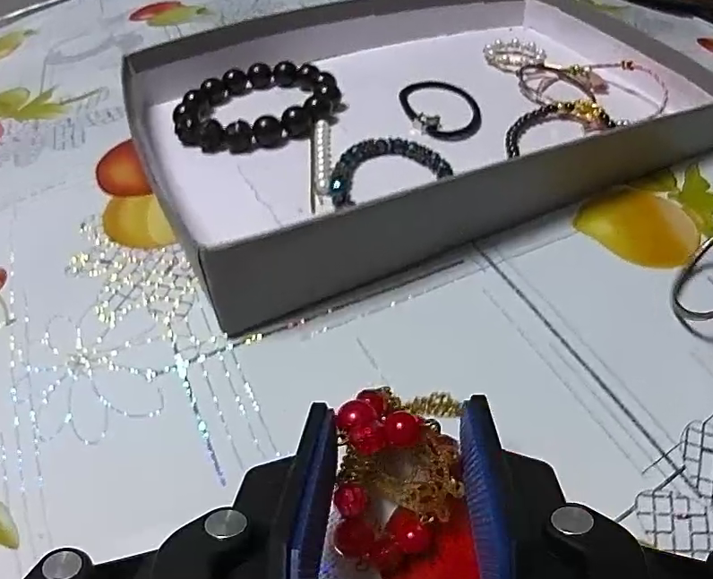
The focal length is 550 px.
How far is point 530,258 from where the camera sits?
0.653 ft

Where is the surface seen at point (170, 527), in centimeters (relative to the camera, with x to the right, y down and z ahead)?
(-5.0, 6.3, 13.1)

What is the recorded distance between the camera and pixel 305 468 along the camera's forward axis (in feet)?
0.32

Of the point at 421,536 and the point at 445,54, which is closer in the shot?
the point at 421,536

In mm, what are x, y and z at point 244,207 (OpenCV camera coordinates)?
(-45, -33, 217)

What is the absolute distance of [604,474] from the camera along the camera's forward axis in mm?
137

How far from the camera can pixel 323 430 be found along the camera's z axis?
0.11 meters

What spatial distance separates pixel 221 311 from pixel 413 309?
0.06 m

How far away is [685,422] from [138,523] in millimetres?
163

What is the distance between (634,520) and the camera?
0.13m

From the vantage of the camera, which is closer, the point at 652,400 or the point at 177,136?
the point at 652,400

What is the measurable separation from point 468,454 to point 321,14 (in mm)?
282

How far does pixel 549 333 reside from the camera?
0.17 m

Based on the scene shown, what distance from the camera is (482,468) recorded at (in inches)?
3.75

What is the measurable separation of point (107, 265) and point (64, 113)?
16.4 centimetres

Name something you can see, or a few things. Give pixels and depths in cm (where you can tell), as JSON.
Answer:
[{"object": "black hair tie", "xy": [442, 110]}, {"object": "black bead bracelet", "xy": [258, 106]}, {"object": "grey cardboard tray", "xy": [402, 237], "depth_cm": 17.9}]

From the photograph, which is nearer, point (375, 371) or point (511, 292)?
point (375, 371)

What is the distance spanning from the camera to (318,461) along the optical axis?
101 millimetres
